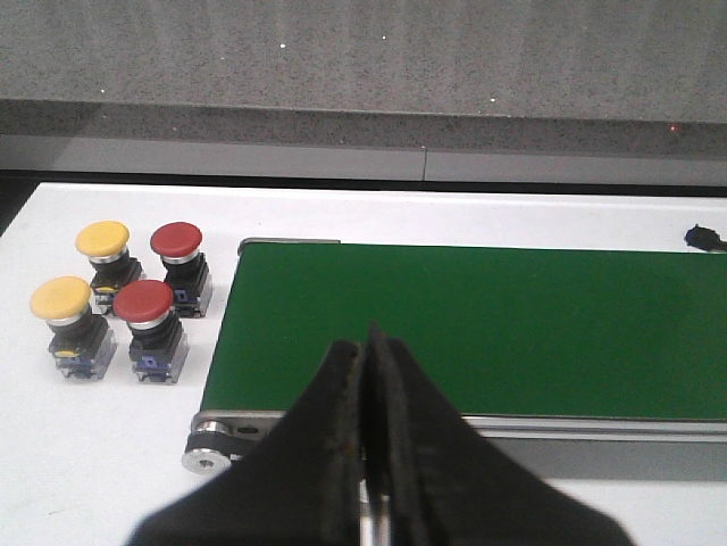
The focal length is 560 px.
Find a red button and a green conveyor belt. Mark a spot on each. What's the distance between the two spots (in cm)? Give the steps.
Red button: pixel (177, 239), depth ≈ 43.2 cm
Green conveyor belt: pixel (518, 332), depth ≈ 37.5 cm
Difference across the image ≈ 25.6 cm
Depth difference = 43.2 - 37.5 = 5.7 cm
Distance = sqrt(difference across the image^2 + depth difference^2) = sqrt(25.6^2 + 5.7^2) = 26.2 cm
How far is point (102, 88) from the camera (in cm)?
56.0
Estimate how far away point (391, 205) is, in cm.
59.2
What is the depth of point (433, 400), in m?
0.09
